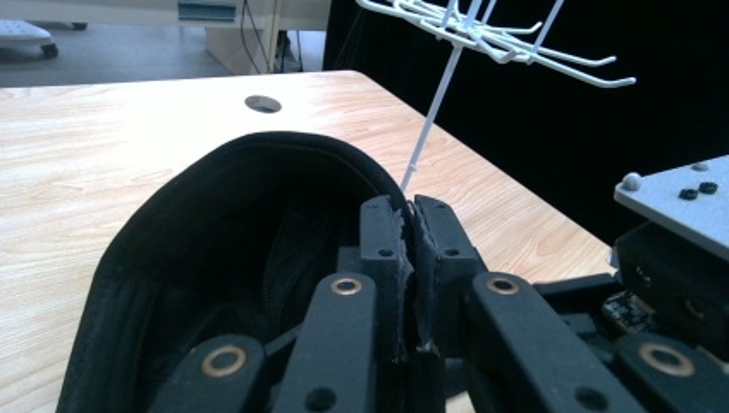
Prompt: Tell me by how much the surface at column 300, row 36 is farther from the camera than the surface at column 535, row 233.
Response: 146.7 centimeters

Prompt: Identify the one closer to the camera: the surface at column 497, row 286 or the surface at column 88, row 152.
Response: the surface at column 497, row 286

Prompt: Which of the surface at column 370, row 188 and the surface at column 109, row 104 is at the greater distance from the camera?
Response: the surface at column 109, row 104

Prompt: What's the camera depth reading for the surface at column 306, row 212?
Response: 19.0 centimeters

